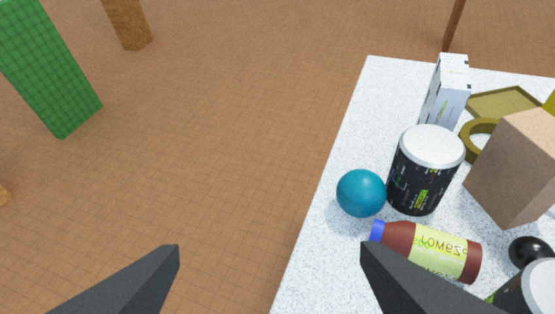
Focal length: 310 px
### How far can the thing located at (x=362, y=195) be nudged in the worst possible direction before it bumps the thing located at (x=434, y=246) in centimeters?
0.6 cm.

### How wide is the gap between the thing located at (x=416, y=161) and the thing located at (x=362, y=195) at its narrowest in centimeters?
0.8 cm.

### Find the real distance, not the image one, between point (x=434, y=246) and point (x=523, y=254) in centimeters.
10.1 cm.

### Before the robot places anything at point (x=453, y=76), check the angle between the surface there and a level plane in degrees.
0°.

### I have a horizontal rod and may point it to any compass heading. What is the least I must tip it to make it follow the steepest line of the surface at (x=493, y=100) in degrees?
0°.

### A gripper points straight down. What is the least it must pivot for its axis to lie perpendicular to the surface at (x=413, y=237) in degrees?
16°.

